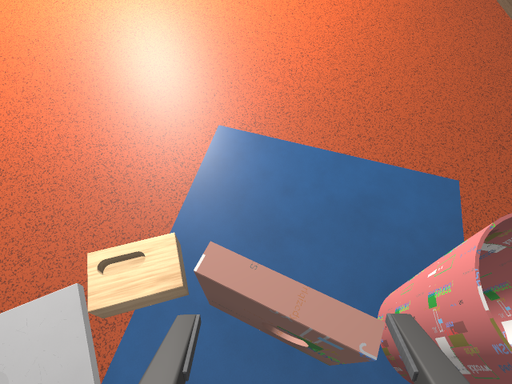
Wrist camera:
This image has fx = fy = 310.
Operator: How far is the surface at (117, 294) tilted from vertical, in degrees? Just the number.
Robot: 90
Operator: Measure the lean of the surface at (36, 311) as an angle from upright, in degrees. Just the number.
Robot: 90
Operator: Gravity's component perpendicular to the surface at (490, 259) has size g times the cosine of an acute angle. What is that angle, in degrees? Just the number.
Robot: 87
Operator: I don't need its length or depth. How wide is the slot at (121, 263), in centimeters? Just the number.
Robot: 1.3
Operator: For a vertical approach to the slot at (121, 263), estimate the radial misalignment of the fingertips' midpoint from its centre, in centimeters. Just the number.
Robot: 13.0
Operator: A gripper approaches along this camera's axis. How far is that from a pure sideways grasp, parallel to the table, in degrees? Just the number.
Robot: 59
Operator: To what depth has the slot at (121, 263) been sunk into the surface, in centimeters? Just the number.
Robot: 1.2
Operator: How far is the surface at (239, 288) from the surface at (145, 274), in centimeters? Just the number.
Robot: 10.5
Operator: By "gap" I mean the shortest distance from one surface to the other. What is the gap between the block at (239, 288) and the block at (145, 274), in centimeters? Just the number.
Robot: 1.9
